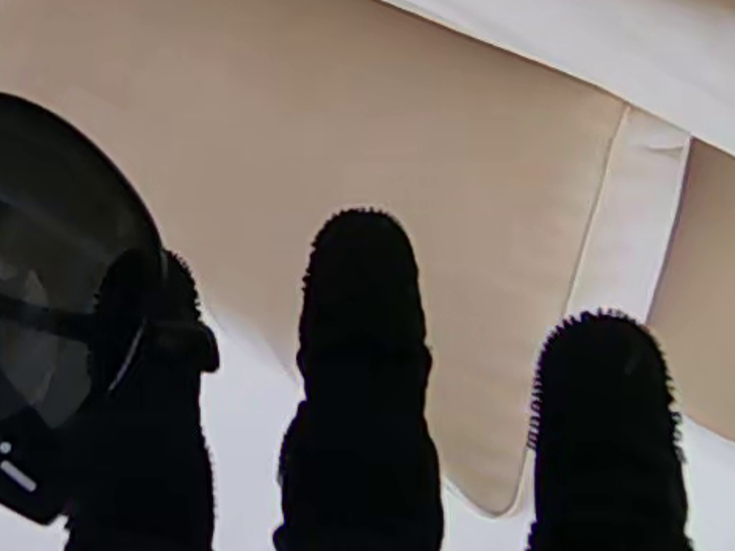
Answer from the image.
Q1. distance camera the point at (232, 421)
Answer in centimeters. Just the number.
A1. 52.7

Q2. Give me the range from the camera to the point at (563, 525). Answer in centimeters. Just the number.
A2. 11.4

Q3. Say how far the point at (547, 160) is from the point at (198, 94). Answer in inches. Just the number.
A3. 7.8

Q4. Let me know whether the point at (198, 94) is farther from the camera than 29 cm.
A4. yep

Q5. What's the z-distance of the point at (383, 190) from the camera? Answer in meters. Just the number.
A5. 0.480

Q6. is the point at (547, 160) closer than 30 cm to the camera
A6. nope

